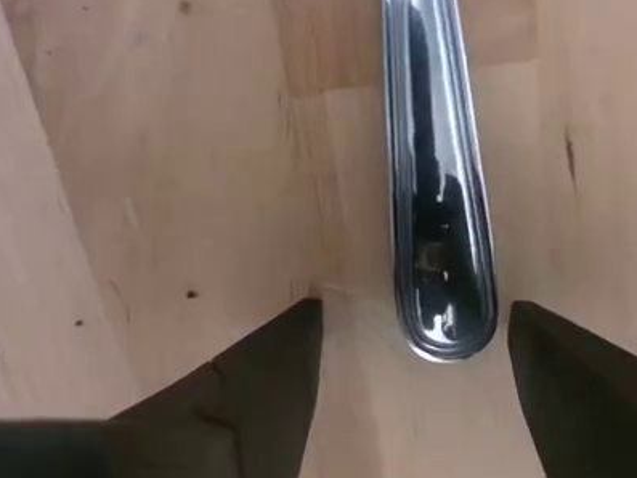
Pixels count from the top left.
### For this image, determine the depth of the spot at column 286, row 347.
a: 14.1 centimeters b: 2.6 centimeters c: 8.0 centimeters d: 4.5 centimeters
c

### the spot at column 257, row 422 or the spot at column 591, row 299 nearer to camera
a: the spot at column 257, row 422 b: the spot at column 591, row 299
a

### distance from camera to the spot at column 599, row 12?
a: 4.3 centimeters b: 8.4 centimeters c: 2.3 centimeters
b

